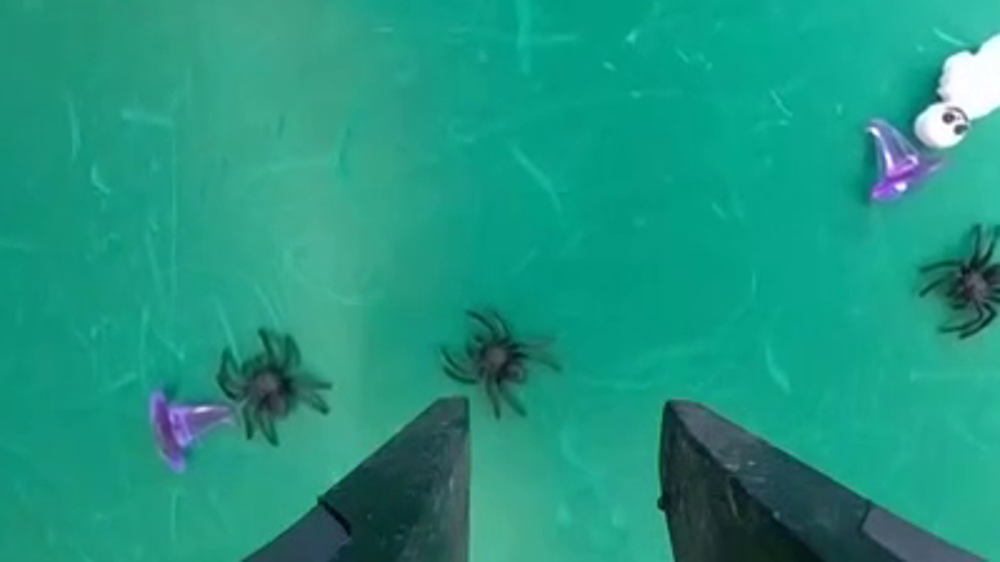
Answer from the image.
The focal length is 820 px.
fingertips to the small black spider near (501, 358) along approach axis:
0.13 metres
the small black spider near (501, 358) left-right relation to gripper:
left
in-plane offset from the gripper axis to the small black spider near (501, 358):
left 0.01 metres; down 0.04 metres
